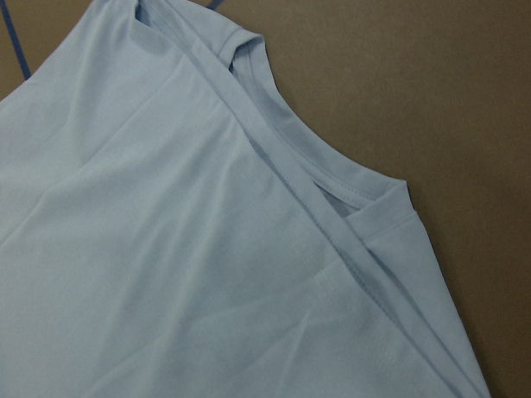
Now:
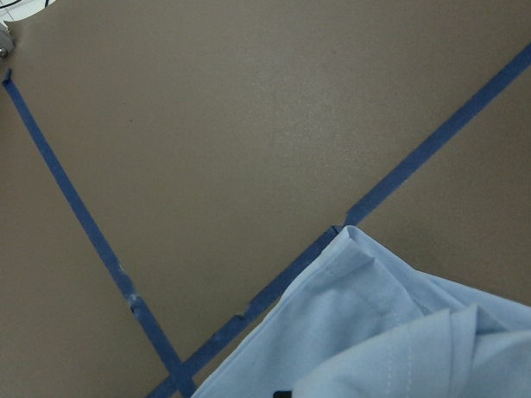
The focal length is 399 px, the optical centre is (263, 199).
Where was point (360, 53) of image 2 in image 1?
out of view
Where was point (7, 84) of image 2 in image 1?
out of view
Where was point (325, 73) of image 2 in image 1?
out of view
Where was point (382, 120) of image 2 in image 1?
out of view
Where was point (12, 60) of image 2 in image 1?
out of view
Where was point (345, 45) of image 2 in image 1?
out of view
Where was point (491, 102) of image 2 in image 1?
out of view
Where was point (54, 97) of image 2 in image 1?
out of view
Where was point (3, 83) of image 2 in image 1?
out of view
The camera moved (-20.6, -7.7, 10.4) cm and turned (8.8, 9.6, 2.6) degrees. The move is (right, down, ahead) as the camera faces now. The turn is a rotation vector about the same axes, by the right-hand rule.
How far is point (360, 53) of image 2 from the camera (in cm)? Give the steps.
Same point in image 1: out of view, so can't triangulate
Estimated depth ≈ 28.0 cm
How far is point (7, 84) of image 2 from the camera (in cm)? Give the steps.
Same point in image 1: out of view, so can't triangulate
Estimated depth ≈ 39.9 cm
